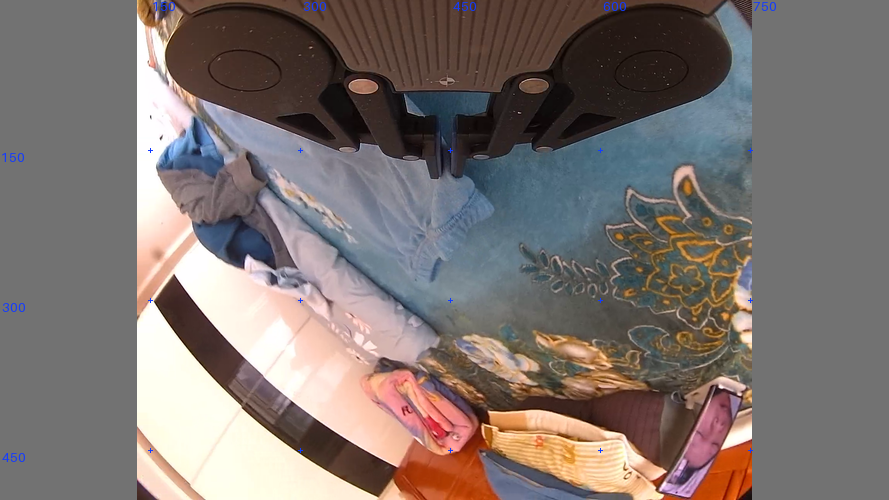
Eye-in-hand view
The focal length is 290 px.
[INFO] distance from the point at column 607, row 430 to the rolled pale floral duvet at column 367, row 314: 18.6 inches.
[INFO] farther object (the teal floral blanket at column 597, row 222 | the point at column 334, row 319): The point at column 334, row 319.
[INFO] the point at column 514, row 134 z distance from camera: 3.3 inches.
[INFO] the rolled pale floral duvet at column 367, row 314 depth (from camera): 20.7 inches.
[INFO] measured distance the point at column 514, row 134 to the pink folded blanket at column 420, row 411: 43.8 inches.
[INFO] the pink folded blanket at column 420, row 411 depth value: 37.2 inches.
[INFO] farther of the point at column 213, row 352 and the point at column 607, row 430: The point at column 213, row 352.
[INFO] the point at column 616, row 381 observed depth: 14.3 inches.
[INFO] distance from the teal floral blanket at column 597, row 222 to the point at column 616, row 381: 13.1 inches.
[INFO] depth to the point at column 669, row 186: 5.7 inches.
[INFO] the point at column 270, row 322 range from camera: 61.2 inches.
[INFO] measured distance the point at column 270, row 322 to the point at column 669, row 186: 78.7 inches.
